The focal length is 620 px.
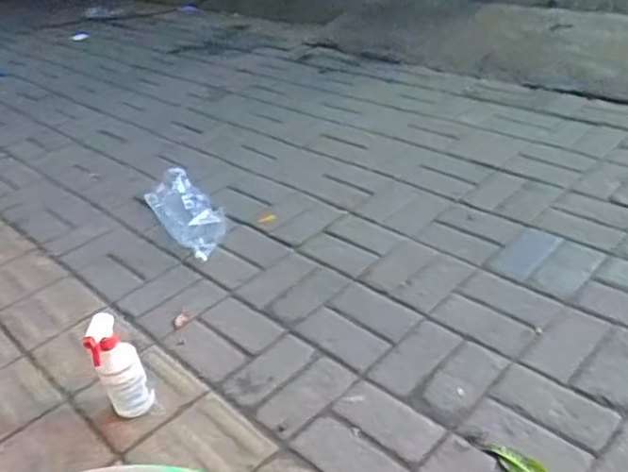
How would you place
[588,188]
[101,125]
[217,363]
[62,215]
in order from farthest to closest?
[101,125], [62,215], [588,188], [217,363]

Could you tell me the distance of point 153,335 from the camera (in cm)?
131.1

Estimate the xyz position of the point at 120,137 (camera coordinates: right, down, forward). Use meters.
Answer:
(-0.674, -0.343, 2.153)

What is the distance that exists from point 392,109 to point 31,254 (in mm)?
1298

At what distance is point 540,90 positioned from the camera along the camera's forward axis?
2171mm

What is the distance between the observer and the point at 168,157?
198.5 cm

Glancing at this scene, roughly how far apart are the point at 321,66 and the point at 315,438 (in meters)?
1.967

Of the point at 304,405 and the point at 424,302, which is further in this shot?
the point at 424,302

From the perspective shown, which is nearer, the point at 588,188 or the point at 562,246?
the point at 562,246

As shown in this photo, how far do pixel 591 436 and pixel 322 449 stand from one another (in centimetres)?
43.1

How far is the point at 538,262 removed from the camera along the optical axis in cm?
136.2

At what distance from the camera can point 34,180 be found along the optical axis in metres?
1.995

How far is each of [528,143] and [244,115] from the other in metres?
1.021

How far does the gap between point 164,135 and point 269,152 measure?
393 millimetres

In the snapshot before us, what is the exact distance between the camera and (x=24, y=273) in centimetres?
154.9

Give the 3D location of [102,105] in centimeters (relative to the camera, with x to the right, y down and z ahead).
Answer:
(-83.8, -51.7, 245.1)

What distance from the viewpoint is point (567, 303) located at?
1256 mm

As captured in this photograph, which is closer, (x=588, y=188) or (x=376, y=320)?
(x=376, y=320)

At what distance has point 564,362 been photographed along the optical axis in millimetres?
1115

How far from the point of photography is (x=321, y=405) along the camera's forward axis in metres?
1.105

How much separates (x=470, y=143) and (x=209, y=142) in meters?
0.856

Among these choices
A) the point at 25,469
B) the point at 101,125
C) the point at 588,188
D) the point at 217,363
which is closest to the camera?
the point at 25,469

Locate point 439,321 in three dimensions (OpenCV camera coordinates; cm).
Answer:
(25.5, 17.3, 125.4)
